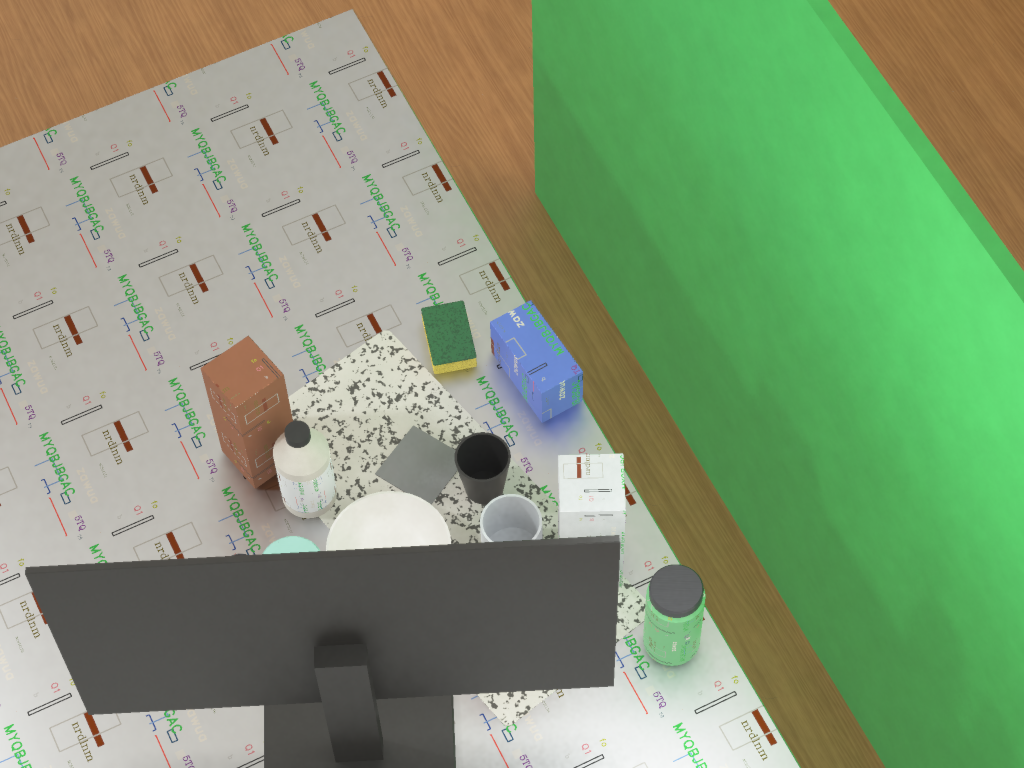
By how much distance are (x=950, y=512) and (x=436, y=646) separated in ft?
2.120

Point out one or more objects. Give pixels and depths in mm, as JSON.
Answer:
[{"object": "tile", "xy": [419, 465], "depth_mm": 2919}, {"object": "cup", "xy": [483, 466], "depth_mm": 2904}]

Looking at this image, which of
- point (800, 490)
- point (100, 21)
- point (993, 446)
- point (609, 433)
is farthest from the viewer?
point (100, 21)

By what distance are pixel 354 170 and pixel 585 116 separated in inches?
18.13

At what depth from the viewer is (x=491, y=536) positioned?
2866mm

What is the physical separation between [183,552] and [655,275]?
922mm

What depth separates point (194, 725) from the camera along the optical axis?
2.757 m

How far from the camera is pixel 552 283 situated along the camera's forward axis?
12.520 feet

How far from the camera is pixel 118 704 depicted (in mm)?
2610

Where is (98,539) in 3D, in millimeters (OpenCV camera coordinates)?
(-502, 189, 2881)

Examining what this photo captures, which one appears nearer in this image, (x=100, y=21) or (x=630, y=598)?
(x=630, y=598)

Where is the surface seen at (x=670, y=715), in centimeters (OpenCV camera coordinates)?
(18.4, 38.4, 275.2)

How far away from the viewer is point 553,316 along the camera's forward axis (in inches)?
149.00

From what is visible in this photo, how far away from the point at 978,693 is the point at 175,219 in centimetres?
119.3

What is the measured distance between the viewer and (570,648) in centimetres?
254.1

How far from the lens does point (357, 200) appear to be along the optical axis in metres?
3.124

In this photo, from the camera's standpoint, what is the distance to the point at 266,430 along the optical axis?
2822mm

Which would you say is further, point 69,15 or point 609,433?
point 69,15
